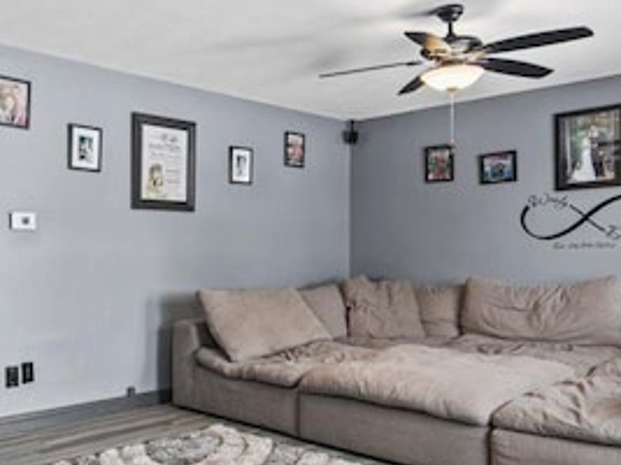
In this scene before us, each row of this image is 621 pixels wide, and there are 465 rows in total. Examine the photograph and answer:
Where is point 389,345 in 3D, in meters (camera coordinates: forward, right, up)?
(5.18, 0.54, -0.83)

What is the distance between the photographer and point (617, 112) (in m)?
5.31

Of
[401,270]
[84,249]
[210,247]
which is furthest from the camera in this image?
[401,270]

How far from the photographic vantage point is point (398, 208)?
20.9 feet

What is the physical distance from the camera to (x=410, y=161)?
248 inches

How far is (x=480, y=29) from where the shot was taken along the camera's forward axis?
4031 mm

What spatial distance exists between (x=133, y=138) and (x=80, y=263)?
0.96 meters

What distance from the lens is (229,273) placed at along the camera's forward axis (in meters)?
5.41

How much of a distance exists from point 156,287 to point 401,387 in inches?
78.5

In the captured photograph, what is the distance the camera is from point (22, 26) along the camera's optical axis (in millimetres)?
3585

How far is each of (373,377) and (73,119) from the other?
8.01ft

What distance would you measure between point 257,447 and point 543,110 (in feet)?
11.3

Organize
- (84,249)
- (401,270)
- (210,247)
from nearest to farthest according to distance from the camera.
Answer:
(84,249), (210,247), (401,270)

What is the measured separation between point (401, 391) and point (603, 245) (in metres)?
2.46

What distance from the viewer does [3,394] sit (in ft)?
12.8

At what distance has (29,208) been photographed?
403cm

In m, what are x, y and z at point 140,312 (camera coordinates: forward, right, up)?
(4.73, -1.21, -0.57)

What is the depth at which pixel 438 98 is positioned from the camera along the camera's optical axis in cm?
578

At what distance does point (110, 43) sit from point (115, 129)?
74 centimetres

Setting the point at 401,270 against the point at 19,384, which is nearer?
the point at 19,384

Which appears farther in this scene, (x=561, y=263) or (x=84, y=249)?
(x=561, y=263)

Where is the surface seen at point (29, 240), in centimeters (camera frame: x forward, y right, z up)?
(404, -174, -5)

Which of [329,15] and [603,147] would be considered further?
[603,147]
